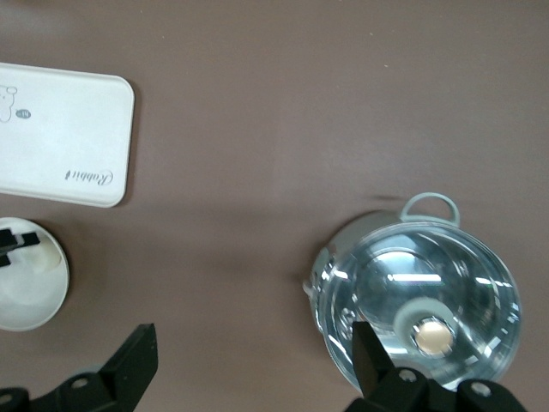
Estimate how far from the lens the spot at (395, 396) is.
Around 94 millimetres.

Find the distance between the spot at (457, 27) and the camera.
Around 507 millimetres.

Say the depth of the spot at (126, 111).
Around 556 millimetres.

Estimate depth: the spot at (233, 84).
Around 542 millimetres.

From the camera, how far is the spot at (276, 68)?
Around 534 millimetres.

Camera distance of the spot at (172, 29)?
Around 545 millimetres.

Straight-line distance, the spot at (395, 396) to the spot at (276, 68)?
Around 522 millimetres.

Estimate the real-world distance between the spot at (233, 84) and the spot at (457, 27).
Around 359 millimetres.

